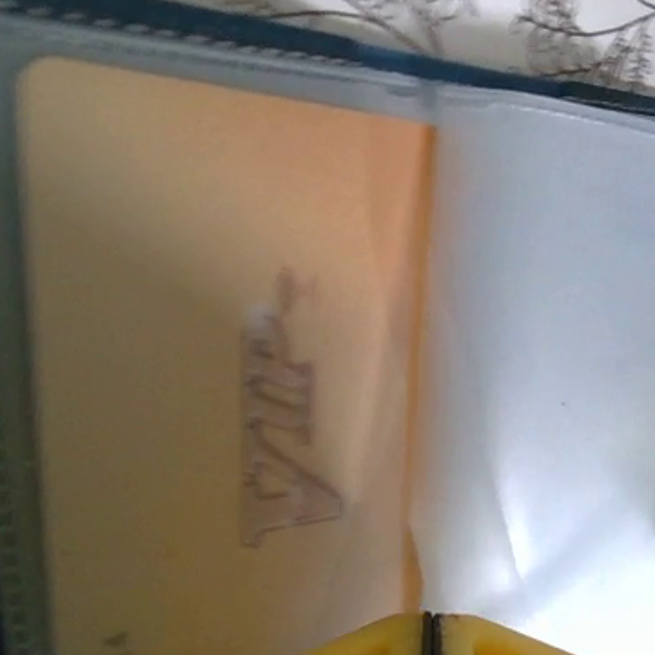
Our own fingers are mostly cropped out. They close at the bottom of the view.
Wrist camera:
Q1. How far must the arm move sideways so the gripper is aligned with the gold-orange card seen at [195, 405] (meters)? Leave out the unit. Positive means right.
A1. -0.027

